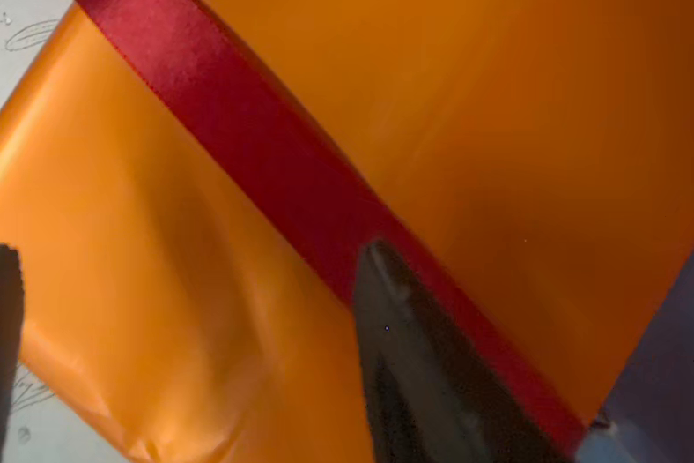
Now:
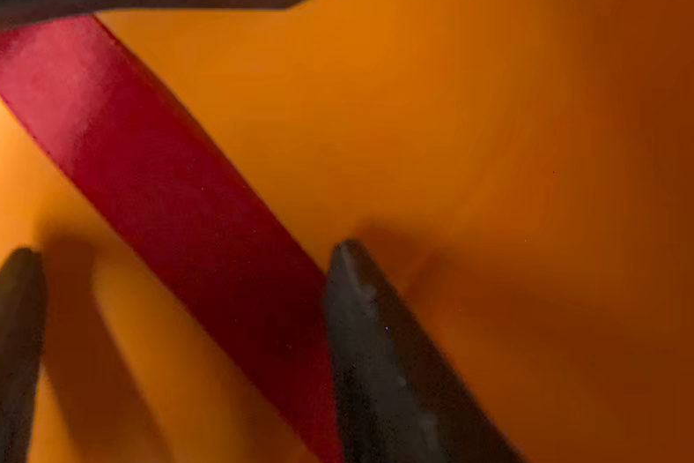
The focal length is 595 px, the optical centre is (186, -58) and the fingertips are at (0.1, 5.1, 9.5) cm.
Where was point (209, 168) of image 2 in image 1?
[264, 86]
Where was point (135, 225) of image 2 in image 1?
[210, 134]
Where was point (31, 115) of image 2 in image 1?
[120, 42]
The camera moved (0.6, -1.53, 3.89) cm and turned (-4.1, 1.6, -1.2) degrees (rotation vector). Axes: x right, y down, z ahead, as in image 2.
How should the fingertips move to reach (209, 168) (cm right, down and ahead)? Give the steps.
Match in image 1: (264, 86)
Lens distortion: small
Without the rotation = (264, 86) rotated by (4.1, -1.6, 1.2) degrees = (244, 43)
Parallax in y = 43 - 168 = -125 px
Pixels from centre = 43 - (-58) = 101 px
Depth = (focal length · move down - pixels from centre · move ahead) / parallax = (595 · (-1.53) - 101 · 3.89) / (-125) = (-910.35 - 392.89) / (-125) = -1303.24 / (-125) = 10.4 cm
Right of the camera ≈ 0.4 cm
Down from the camera ≈ 3.7 cm
Offset = (right, down, depth) - fingertips = (0.4, 3.7, 10.4) - (0.1, 5.1, 9.5) = (0.3, -1.4, 0.9) cm
Between the fingers? maybe
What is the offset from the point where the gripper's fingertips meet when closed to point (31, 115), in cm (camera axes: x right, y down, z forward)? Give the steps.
Match in image 1: (120, 42)
Lens distortion: small
Without the rotation = (120, 42) rotated by (4.1, -1.6, 1.2) degrees = (102, -3)
Parallax in y = -3 - 115 = -118 px
Pixels from centre = -3 - (-58) = 55 px
Depth = (focal length · move down - pixels from centre · move ahead) / parallax = (595 · (-1.53) - 55 · 3.89) / (-118) = (-910.35 - 213.95) / (-118) = -1124.3 / (-118) = 9.5 cm
Right of the camera ≈ -2.5 cm
Down from the camera ≈ 2.6 cm
Offset = (right, down, depth) - fingertips = (-2.5, 2.6, 9.5) - (0.1, 5.1, 9.5) = (-2.6, -2.5, 0.0) cm
Between the fingers? no
